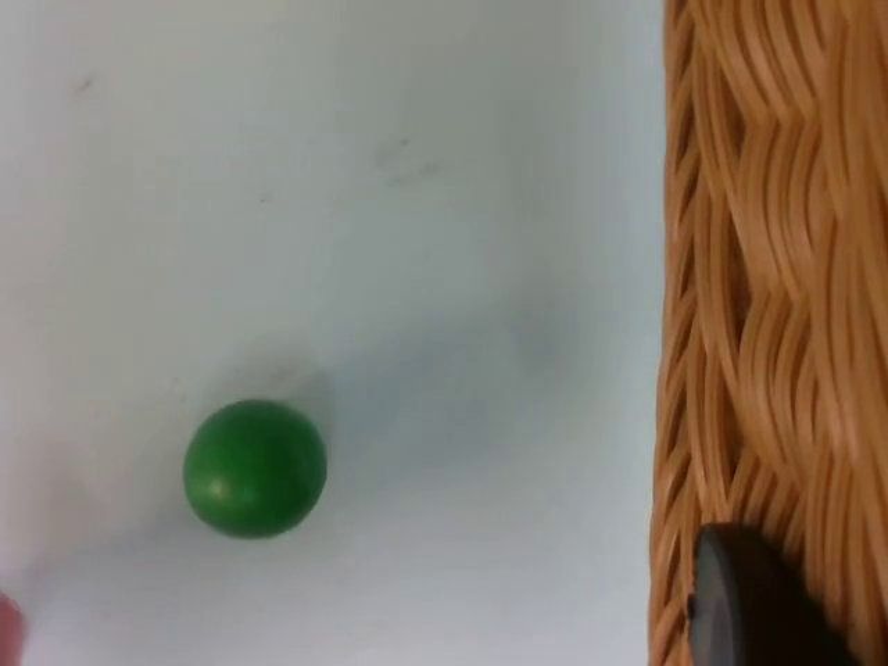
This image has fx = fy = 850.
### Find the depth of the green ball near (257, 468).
I'd say 25.1 centimeters.

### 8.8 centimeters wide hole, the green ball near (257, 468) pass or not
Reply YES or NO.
YES

